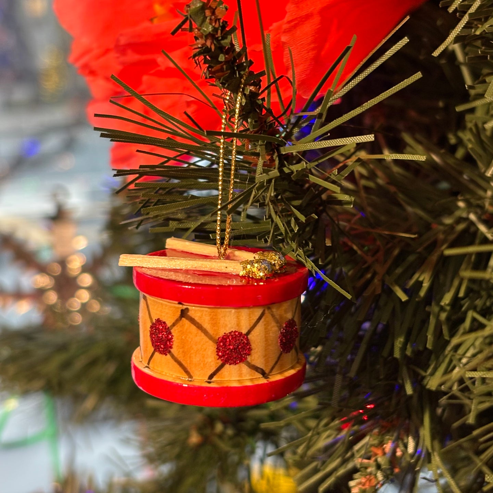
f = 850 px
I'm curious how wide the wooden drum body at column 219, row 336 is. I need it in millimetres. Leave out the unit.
39
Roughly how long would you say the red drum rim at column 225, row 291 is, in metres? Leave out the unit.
0.041
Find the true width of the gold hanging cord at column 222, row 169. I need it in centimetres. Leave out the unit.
0.4
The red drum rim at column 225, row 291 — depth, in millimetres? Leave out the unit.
202
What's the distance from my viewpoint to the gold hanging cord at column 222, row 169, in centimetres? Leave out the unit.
21.2
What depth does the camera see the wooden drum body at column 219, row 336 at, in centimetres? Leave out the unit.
20.7
